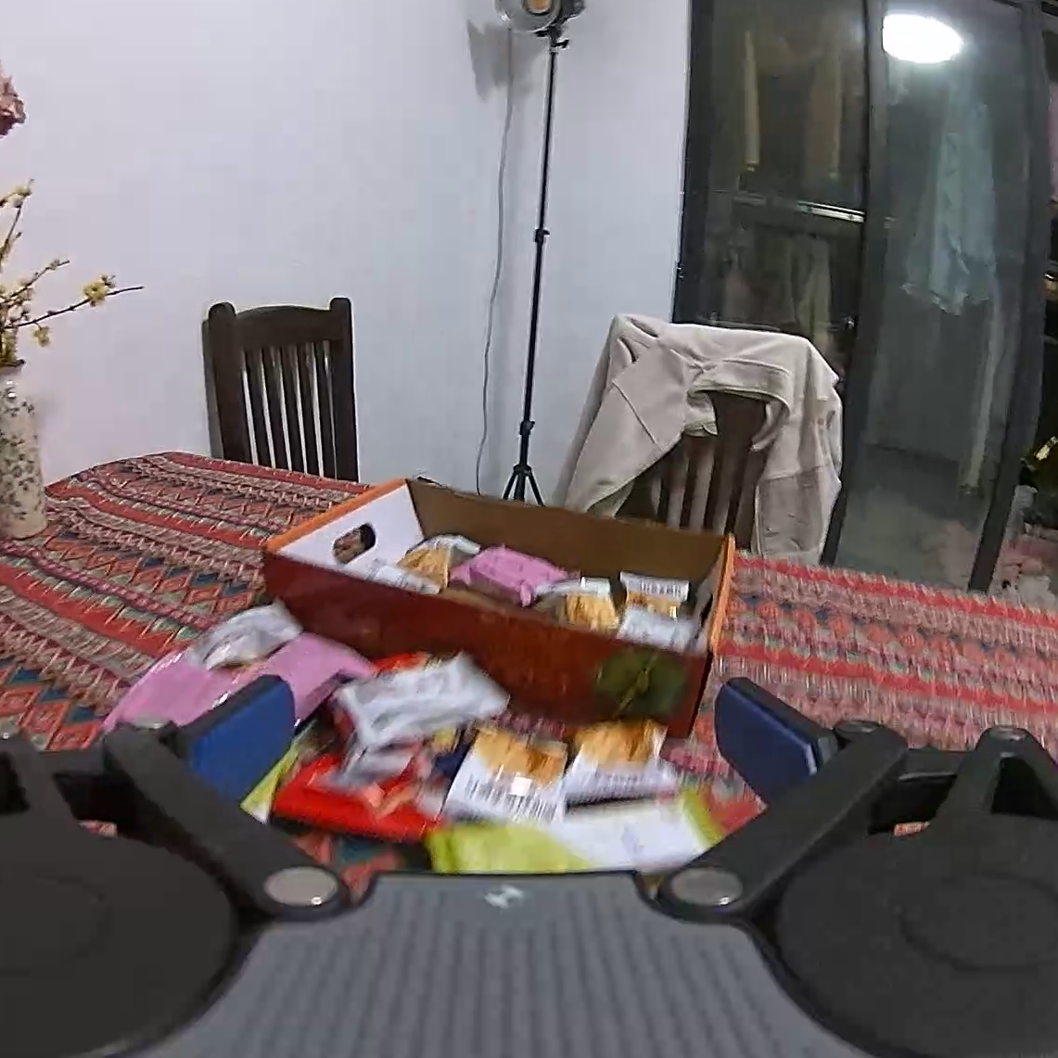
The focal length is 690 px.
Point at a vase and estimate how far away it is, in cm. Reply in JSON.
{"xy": [7, 419], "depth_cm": 58.8}
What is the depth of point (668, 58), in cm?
169.8
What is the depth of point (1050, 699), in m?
0.451
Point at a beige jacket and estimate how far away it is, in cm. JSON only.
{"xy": [656, 373], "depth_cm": 136.0}
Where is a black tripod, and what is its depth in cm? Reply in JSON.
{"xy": [523, 478], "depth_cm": 209.0}
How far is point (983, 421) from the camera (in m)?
1.968
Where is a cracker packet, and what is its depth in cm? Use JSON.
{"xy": [585, 599], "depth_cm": 54.6}
